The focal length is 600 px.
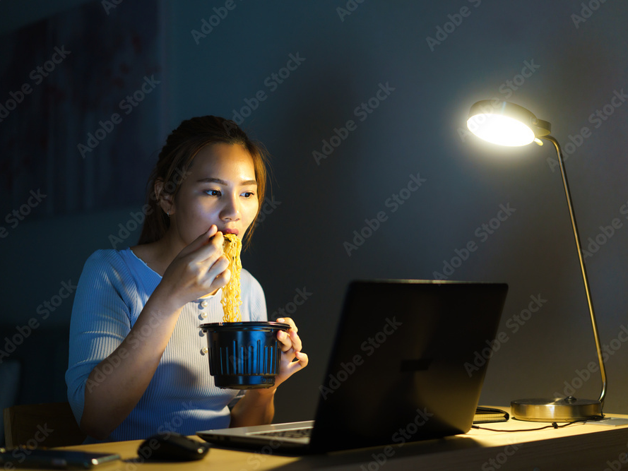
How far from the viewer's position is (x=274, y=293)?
2.30m

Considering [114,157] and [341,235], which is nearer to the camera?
[341,235]

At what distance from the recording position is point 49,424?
142 centimetres

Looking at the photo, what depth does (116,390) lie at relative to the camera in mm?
1277

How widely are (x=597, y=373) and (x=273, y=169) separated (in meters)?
1.32

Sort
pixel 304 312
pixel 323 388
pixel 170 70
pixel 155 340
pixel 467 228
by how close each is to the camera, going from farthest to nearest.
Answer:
pixel 170 70, pixel 304 312, pixel 467 228, pixel 155 340, pixel 323 388

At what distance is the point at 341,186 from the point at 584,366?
3.16ft

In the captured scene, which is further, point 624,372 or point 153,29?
point 153,29

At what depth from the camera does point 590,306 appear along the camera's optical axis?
4.58 ft

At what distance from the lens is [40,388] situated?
118 inches

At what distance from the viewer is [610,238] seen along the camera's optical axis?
62.6 inches

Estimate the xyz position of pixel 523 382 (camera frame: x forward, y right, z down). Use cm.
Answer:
(169, 59, 41)

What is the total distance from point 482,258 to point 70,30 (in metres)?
2.40

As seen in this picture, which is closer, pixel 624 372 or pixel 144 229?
pixel 624 372

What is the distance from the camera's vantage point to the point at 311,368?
213cm

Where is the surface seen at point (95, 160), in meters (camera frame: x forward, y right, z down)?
(2.88, -1.06, -0.36)

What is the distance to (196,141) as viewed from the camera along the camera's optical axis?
64.2 inches

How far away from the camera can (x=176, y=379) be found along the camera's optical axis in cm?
154

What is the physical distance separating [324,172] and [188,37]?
99 centimetres

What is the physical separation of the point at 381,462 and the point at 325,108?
158 cm

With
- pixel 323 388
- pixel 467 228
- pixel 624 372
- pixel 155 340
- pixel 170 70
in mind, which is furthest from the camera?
pixel 170 70

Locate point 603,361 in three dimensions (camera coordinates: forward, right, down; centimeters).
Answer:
(156, 74, 32)

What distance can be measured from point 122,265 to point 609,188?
4.27 feet
